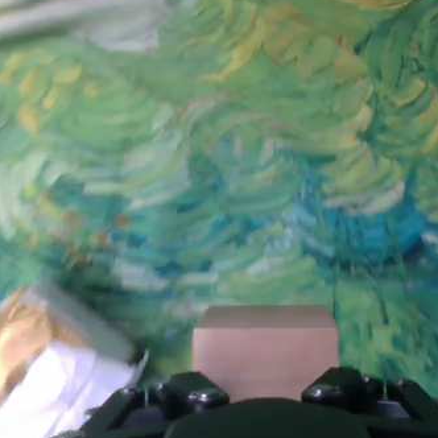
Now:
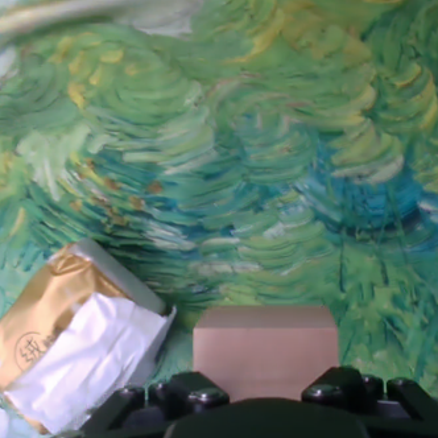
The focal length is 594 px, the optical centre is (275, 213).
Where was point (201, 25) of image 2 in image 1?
[169, 39]
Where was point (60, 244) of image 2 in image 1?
[15, 285]
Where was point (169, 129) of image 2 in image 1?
[136, 157]
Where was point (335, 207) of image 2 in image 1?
[327, 240]
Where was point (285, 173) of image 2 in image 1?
[270, 203]
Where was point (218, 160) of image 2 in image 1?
[192, 190]
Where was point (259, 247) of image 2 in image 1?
[241, 285]
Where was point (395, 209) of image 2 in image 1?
[394, 241]
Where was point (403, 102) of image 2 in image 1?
[404, 123]
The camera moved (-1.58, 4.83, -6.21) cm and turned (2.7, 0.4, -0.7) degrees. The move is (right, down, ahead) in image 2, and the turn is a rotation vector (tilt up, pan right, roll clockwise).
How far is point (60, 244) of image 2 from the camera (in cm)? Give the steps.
Match in image 1: (15, 285)
Lens distortion: small
Corrected for the turn = (15, 285) rotated by (-2.7, -0.4, 0.7) degrees = (7, 311)
Shift in y = 311 - 244 = 67 px
Pixels from centre = 311 - 213 = 98 px
Depth = (focal length * move down - pixels from centre * move ahead) / shift = (594 * 4.83 - 98 * (-6.21)) / 67 = (2869.02 - (-608.58)) / 67 = 3477.6 / 67 = 51.9 cm
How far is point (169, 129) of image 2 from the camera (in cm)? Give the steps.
Match in image 1: (136, 157)
Lens distortion: small
Corrected for the turn = (136, 157) rotated by (-2.7, -0.4, 0.7) degrees = (133, 183)
Shift in y = 183 - 129 = 54 px
Pixels from centre = 183 - 213 = -30 px
Depth = (focal length * move down - pixels from centre * move ahead) / shift = (594 * 4.83 - (-30) * (-6.21)) / 54 = (2869.02 - 186.3) / 54 = 2682.72 / 54 = 49.7 cm
